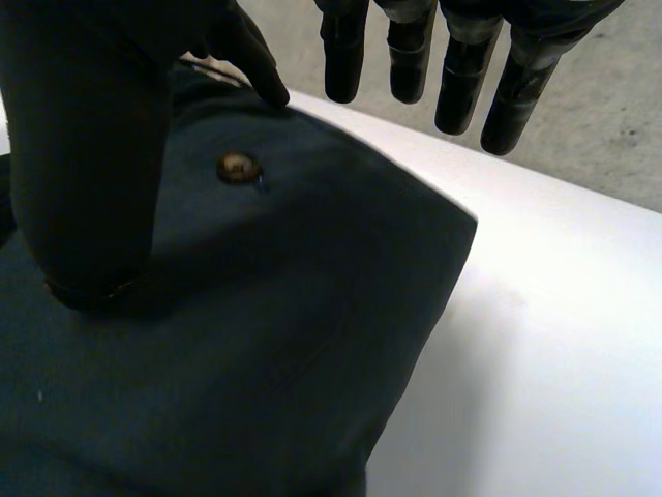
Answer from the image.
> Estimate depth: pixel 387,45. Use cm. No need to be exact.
62
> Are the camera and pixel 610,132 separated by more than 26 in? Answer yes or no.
No.
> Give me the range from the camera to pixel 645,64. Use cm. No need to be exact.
45
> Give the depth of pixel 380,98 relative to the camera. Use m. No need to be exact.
0.66
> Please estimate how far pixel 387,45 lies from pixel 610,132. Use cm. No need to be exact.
33
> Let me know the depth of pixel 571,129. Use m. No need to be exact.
0.51
